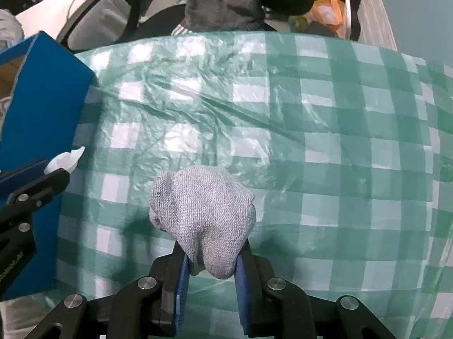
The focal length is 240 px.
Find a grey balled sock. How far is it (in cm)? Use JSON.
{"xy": [199, 204], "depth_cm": 10.7}
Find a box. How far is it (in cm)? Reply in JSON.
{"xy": [46, 80], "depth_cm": 20.9}
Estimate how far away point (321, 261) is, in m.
0.192
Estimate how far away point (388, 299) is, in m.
0.168
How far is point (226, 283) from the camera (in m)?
0.208
